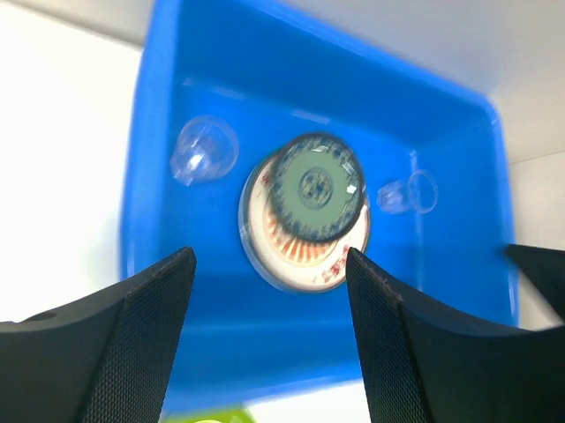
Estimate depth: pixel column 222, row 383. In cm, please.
Looks like 27.4 centimetres.

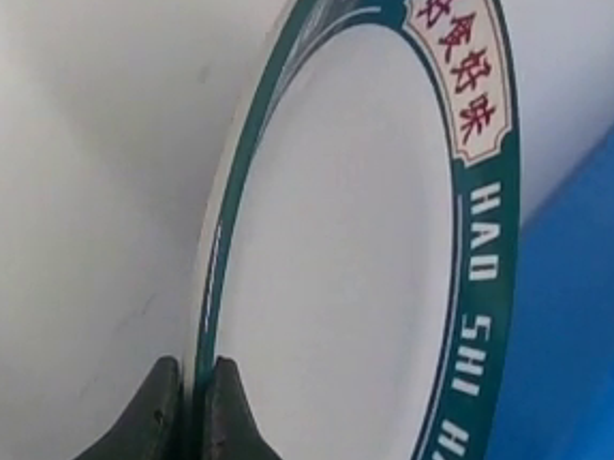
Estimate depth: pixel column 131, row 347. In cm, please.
Looks like 32.2 centimetres.

